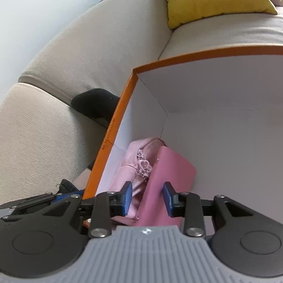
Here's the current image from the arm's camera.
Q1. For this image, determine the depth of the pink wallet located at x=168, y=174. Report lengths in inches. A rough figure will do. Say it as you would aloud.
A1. Seven inches

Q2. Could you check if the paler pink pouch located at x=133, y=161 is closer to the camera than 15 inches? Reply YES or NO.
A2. YES

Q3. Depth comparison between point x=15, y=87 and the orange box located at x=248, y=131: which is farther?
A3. Point x=15, y=87

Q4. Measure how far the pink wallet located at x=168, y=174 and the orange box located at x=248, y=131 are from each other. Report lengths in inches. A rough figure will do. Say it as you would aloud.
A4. Six inches

